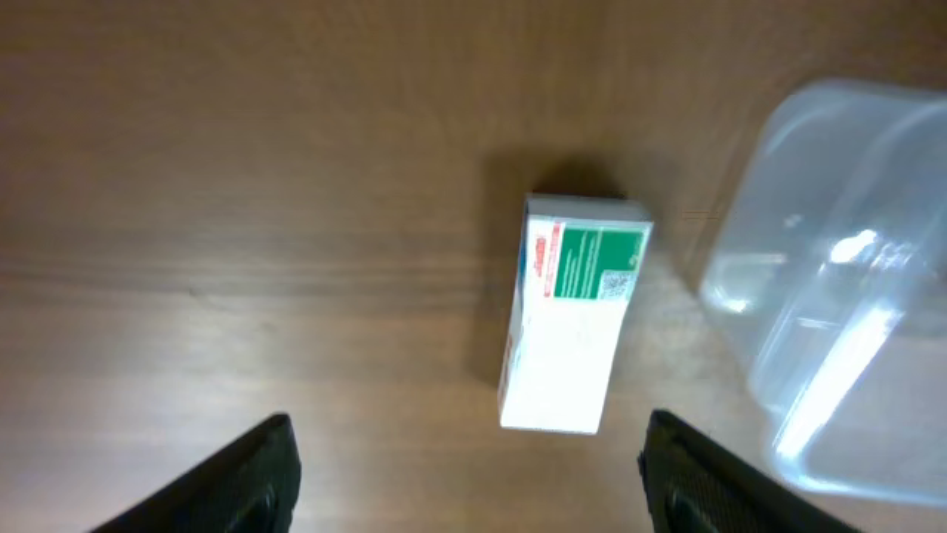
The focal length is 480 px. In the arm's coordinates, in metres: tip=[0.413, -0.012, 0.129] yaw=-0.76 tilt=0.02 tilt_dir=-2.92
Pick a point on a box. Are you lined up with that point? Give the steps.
Box: pixel (586, 234)
Where the gripper would land: (476, 205)
Gap right in the image ~ 0.045 m
Gap up in the image ~ -0.002 m
Image right, in the arm's axes = (cos(yaw), sin(yaw)) = (cos(-0.76), sin(-0.76)) = (0.725, -0.689)
Image up, in the arm's axes = (-sin(yaw), cos(yaw)) = (0.689, 0.725)
Move = gap right * image right + gap up * image up = 0.045 * (0.725, -0.689) + (-0.002) * (0.689, 0.725) = (0.031, -0.032) m
Goal = tip + move = (0.413, -0.012) + (0.031, -0.032) = (0.444, -0.044) m
Distance to move = sqrt(0.031**2 + (-0.032)**2) = 0.045 m
Lined up (within 0.02 m)? 0.045 >= 0.02, so no
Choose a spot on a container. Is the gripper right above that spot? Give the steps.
Container: pixel (823, 287)
Where the gripper would land: (476, 205)
Gap right in the image ~ 0.172 m
Gap up in the image ~ -0.040 m
Image right, in the arm's axes = (cos(yaw), sin(yaw)) = (cos(-0.76), sin(-0.76)) = (0.725, -0.689)
Image up, in the arm's axes = (-sin(yaw), cos(yaw)) = (0.689, 0.725)
Move = gap right * image right + gap up * image up = 0.172 * (0.725, -0.689) + (-0.040) * (0.689, 0.725) = (0.097, -0.148) m
Goal = tip + move = (0.413, -0.012) + (0.097, -0.148) = (0.510, -0.160) m
Distance to move = sqrt(0.097**2 + (-0.148)**2) = 0.177 m
Lined up (within 0.02 m)? 0.177 >= 0.02, so no
